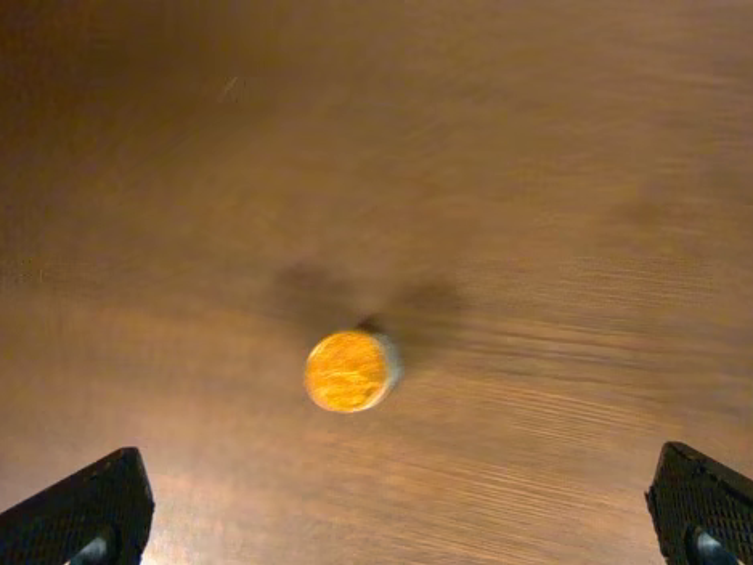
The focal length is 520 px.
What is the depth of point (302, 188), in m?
0.323
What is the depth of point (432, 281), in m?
0.308
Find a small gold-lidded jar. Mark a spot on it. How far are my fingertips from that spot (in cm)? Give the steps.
Where the fingertips would meet: pixel (401, 474), depth ≈ 9.5 cm
Small gold-lidded jar: pixel (352, 366), depth ≈ 26.1 cm
Forward = object depth − fingertip depth = 26.1 − 9.5 = 16.6 cm
Right of the fingertips ≈ -2.6 cm
Down from the fingertips ≈ 0.5 cm
Total distance = √(forward² + right² + down²) = √(16.6² + (-2.6)² + 0.5²) = 16.8 cm
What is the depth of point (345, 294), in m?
0.313
